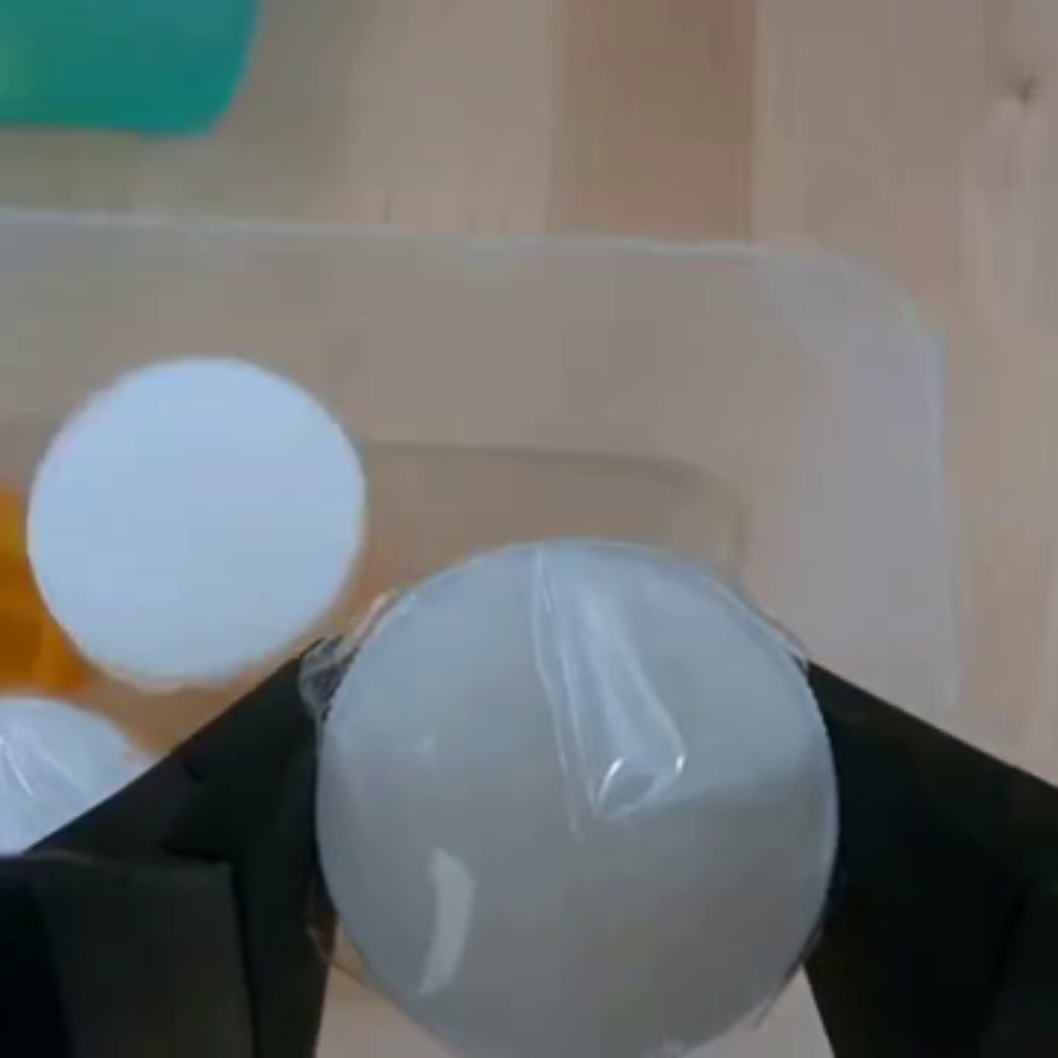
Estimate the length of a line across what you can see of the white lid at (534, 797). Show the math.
Actual span ≈ 4.4 cm
Edges: (318, 794), (832, 802)
Apparent span = sqrt((832 - 318)^2 + (802 - 794)^2) = 514 px
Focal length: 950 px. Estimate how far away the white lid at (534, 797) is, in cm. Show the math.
Distance from the camera = focal length * actual span / apparent span = 950 * 4.4 / 514 = 8.1 cm
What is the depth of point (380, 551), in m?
0.201
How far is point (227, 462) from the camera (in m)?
0.142
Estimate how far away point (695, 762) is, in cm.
8.2
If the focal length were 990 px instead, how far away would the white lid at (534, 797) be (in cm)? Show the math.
Distance from the camera = focal length * actual span / apparent span = 990 * 4.4 / 514 = 8.5 cm
